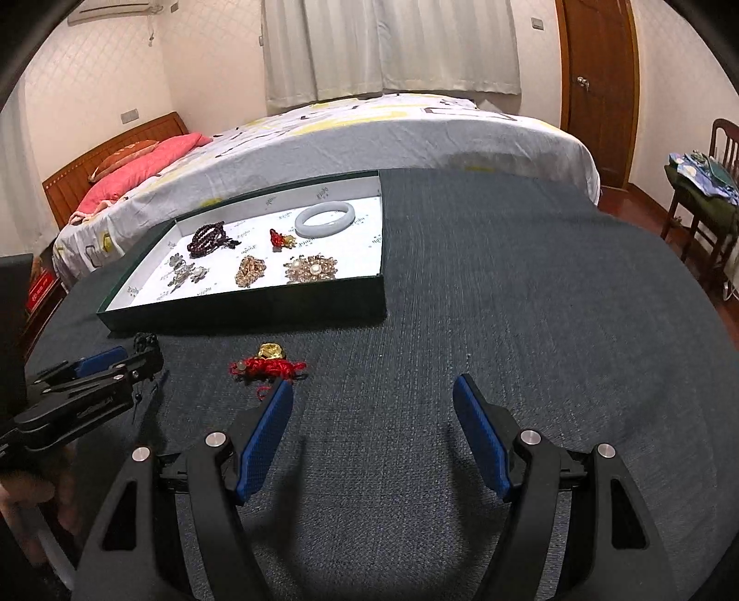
### Is the spot at (x=526, y=418) nearer to the camera than the spot at (x=177, y=364), or the other way round?
the spot at (x=526, y=418)

### Depth-wise, which is further back, the spot at (x=557, y=178) or the spot at (x=340, y=487)?
the spot at (x=557, y=178)

### What's the z-distance of the spot at (x=432, y=398) from the camera?
14.8 cm

### Find the depth of the spot at (x=446, y=472).
11.8 cm

### the depth at the spot at (x=241, y=260)?
27.6 cm

